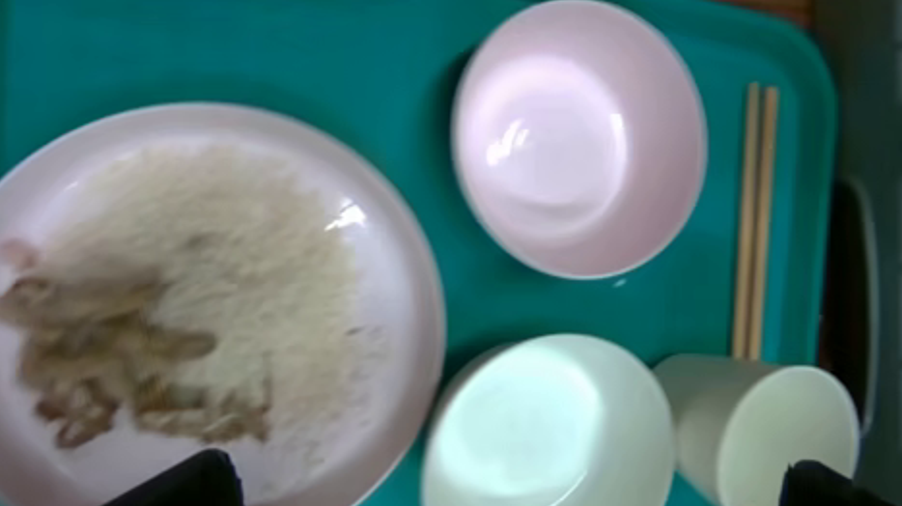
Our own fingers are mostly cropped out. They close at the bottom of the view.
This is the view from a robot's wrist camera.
Prompt: Where do I need to move, side to side and up and down, to be pointing at the teal tray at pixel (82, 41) in cm? Reply in plain English.
Response: About 16.9 cm to the left and 4.3 cm up.

Prompt: How far in front of the tool tip does the white cup at pixel (765, 416) sit along the gripper's axis, ignoring sideways offset in cm? Reply in plain English.
Response: Estimated 14.0 cm.

Prompt: What side-to-side motion aligns the claw with the bowl at pixel (580, 124) in cm? Reply in plain English.
Response: 3.4 cm to the right.

Prompt: From the tips of the fingers, how far forward along the approach axis is the teal tray in cm? Reply in plain English.
Response: 18.8 cm from the fingertips.

Prompt: In this wrist-cam shot, is the white cup at pixel (765, 416) right of the fingers?
Response: Yep.

Prompt: Relative to the TCP, is the white plate at pixel (49, 483) off to the right?
Response: Nope.

